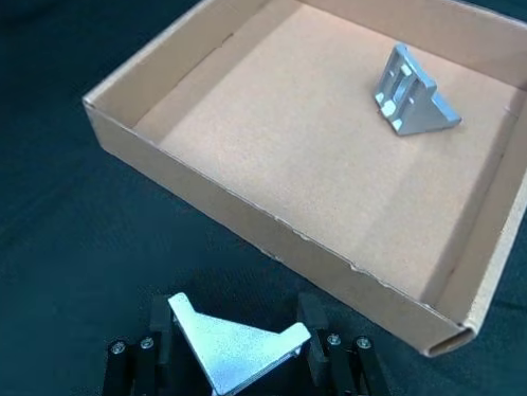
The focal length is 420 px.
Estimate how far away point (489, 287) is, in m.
0.157
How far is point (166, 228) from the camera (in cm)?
21.8
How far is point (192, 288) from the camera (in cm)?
20.0
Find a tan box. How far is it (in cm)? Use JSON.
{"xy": [246, 108], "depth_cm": 26.3}
